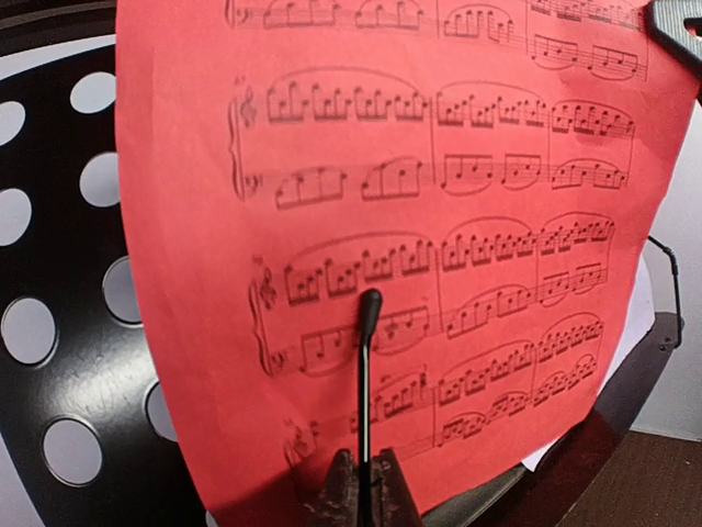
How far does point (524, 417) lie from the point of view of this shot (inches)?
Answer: 5.8 in
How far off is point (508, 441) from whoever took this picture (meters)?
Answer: 0.147 m
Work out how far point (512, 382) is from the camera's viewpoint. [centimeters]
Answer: 14.1 cm
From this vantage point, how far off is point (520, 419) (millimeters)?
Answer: 147 mm
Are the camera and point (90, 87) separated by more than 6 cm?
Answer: yep
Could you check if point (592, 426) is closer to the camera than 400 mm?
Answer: yep
